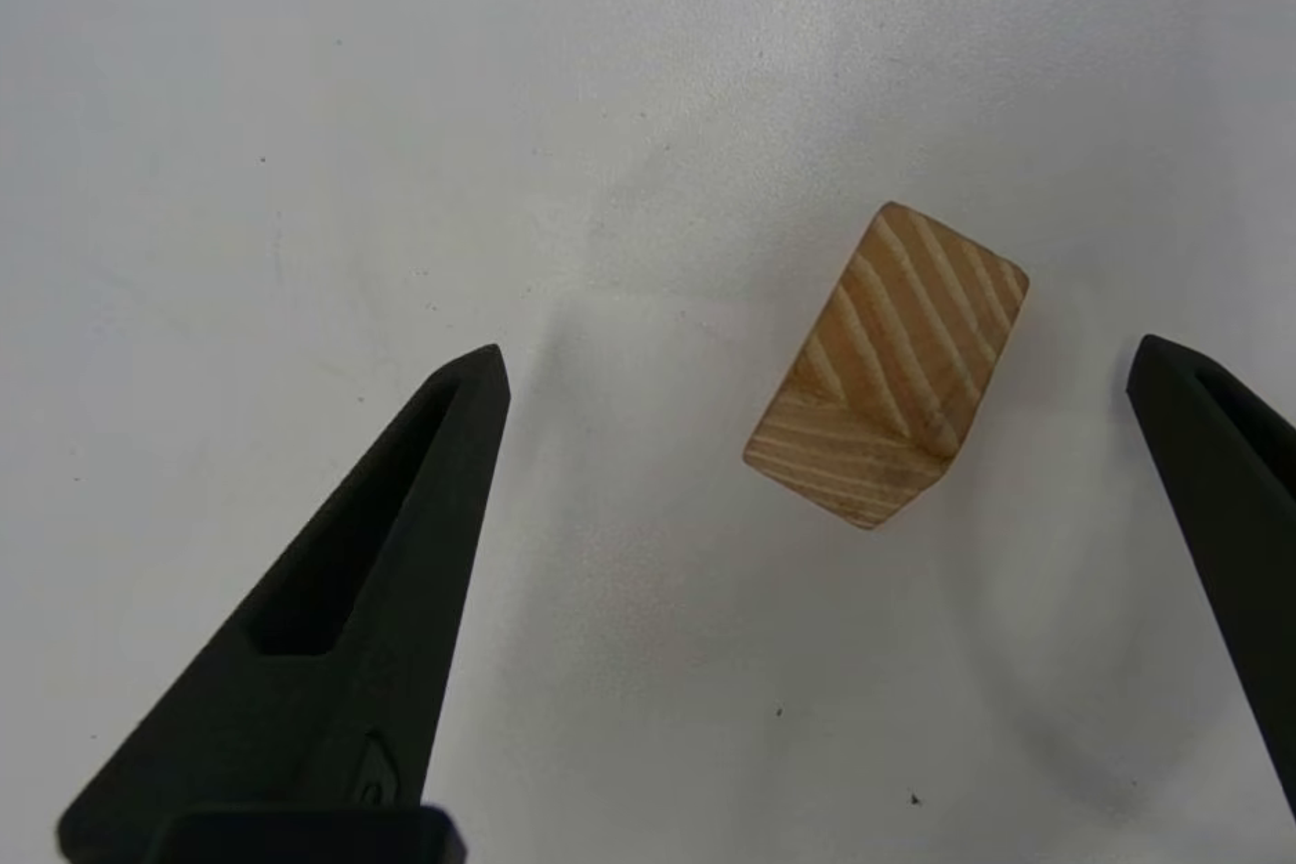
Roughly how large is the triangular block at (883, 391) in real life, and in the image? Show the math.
Physical size ~ 4.7 cm
Edge pixels: (820, 505), (969, 238)
Size in the image = sqrt((969 - 820)**2 + (505 - 238)**2) = 306 px
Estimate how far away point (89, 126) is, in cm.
14.9
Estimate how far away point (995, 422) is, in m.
0.14
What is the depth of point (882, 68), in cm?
12.7
